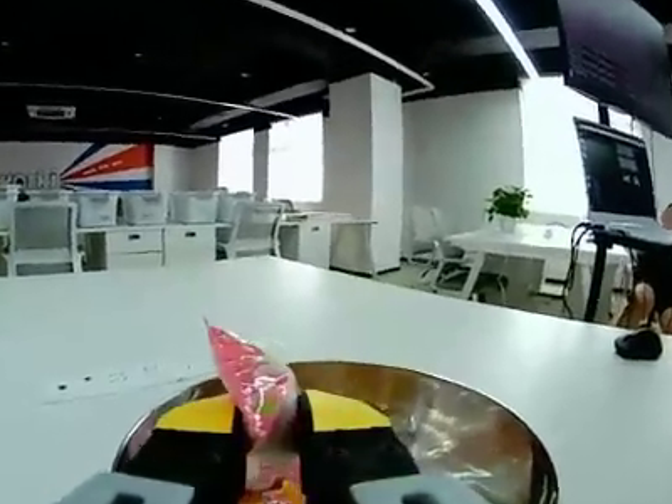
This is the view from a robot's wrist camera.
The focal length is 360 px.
I need to know: is the surface at (182, 227) over 480 centimetres from the camera?

no

Is the bowl at pixel (481, 430) less than 10 centimetres from the camera?

no

What's the difference between how far the surface at (306, 37) is and how far the surface at (113, 236) is from the camera? A rough figure will do. Don't use digits.

one hundred forty-two centimetres

Estimate the distance from the camera to the surface at (414, 425). A rough figure will do. Don't use digits.

twenty centimetres

Identify the one closer to the camera: the surface at (545, 152) or the surface at (172, 306).

the surface at (172, 306)

How far away does the surface at (499, 168) sit from the point where this was shot? A rough figure will do. Don't use digits.

four hundred twenty centimetres

How far is the surface at (172, 306) to the surface at (414, 425)? A rough figure will do. Don't use digits.

fifty-one centimetres

